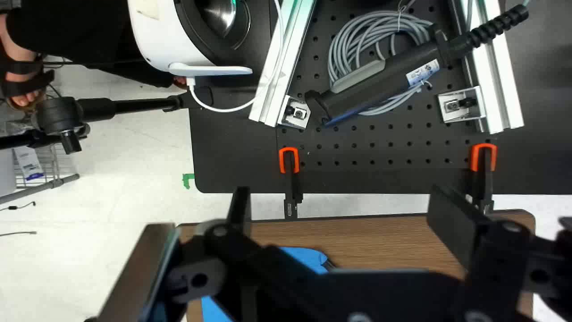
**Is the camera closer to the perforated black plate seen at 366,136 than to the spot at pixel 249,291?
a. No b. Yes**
a. No

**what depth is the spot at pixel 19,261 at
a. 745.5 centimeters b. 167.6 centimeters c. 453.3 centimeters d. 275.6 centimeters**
b. 167.6 centimeters

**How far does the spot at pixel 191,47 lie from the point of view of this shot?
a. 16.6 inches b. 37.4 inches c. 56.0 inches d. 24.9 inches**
a. 16.6 inches

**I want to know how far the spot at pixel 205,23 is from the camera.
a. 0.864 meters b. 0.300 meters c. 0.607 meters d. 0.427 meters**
d. 0.427 meters

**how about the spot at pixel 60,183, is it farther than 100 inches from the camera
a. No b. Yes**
a. No

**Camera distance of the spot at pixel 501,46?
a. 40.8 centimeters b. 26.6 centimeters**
a. 40.8 centimeters

